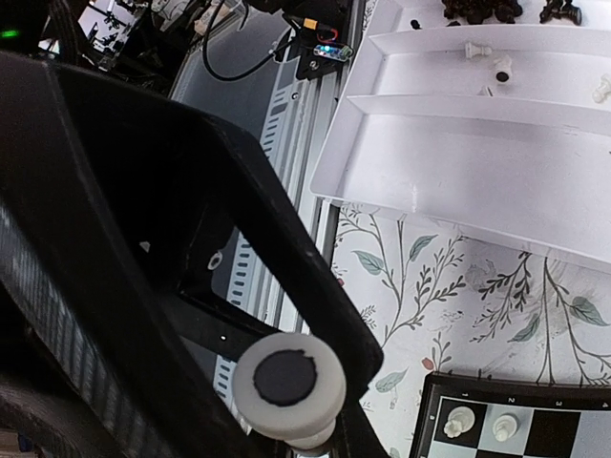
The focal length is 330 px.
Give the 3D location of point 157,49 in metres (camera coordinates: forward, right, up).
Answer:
(2.931, -1.636, 1.937)

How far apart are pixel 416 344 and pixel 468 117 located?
0.614 ft

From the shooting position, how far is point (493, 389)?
0.164 m

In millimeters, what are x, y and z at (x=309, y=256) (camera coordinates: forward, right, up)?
(70, 1, -6)

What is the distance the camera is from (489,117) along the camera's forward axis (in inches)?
8.88

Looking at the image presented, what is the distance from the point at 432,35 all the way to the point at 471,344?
269 mm

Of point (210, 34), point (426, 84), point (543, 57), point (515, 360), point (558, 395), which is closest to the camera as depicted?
point (558, 395)

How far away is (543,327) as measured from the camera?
168 millimetres

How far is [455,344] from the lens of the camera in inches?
8.00

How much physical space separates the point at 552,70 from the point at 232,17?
70.2cm

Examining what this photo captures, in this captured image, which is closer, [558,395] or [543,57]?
[558,395]

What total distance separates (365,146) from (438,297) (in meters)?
0.157

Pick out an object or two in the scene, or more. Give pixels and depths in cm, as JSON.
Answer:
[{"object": "white tray", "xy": [458, 162], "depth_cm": 23.7}]

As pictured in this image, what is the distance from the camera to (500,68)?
0.221m

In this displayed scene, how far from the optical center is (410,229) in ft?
0.826

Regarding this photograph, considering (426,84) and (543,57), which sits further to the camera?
(426,84)

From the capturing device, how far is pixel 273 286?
32.6 cm

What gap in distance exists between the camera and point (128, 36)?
2720 mm
